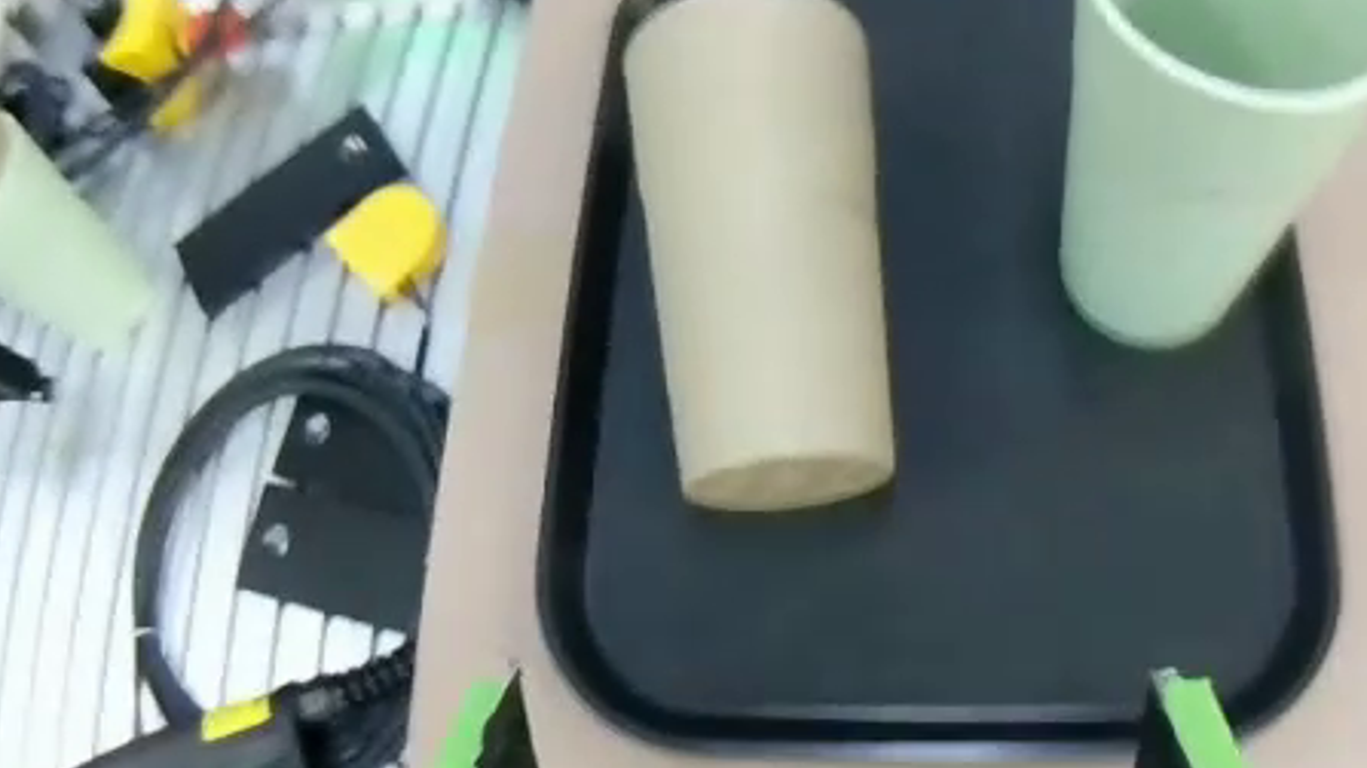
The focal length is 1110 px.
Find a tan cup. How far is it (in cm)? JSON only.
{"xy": [741, 71], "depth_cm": 33.5}
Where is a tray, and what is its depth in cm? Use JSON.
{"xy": [1102, 515], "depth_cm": 35.6}
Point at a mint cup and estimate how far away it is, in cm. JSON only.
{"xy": [1246, 26], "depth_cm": 30.4}
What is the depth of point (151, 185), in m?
0.633
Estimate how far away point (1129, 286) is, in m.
0.337
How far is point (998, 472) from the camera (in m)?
0.365
